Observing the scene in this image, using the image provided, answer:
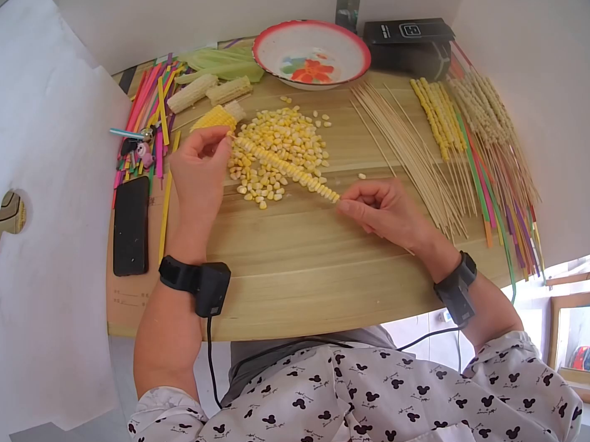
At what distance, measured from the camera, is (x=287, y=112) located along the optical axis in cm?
39.8

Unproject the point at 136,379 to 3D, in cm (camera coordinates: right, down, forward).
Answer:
(-20.9, 21.2, 24.4)

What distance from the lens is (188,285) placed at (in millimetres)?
280

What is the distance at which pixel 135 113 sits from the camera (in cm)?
40.2

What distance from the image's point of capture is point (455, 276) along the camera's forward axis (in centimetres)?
25.4

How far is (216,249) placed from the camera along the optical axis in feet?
1.147

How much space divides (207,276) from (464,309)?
1.029 ft

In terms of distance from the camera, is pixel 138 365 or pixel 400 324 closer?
pixel 138 365

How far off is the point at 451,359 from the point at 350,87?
1199 mm

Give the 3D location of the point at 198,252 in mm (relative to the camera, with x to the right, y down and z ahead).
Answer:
(-118, 39, 298)

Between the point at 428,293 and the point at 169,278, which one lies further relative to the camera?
the point at 428,293

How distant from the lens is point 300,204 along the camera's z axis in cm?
36.9

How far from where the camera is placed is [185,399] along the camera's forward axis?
0.726 ft

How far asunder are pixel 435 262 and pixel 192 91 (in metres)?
0.476

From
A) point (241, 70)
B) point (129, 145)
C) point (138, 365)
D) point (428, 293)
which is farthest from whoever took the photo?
point (241, 70)

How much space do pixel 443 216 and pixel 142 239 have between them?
18.34 inches

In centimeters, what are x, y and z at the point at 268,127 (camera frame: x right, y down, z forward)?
(-4.0, -14.7, 38.2)

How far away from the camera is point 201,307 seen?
28.0 cm

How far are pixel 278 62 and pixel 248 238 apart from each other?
0.346 meters

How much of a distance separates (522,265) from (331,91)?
47.2 cm

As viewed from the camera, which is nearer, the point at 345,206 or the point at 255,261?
the point at 345,206

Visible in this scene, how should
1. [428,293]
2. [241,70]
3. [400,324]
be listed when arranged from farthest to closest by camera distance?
[400,324] → [241,70] → [428,293]

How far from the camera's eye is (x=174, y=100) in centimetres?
39.4
